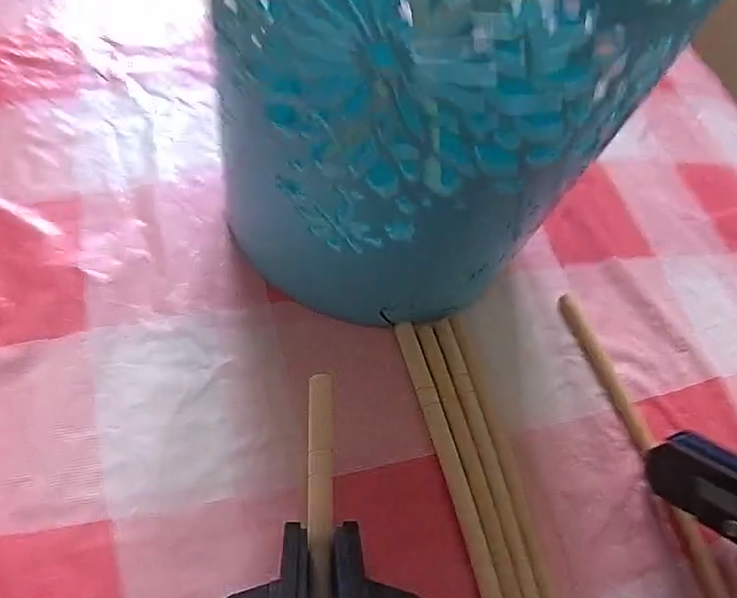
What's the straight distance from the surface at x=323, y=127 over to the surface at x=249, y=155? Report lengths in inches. 1.3
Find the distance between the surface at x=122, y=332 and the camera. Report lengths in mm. 165
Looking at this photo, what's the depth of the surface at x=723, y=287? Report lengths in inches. 9.4
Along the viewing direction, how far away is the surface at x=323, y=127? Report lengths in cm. 12.2
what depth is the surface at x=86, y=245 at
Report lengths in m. 0.178
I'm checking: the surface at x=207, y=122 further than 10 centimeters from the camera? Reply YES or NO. YES
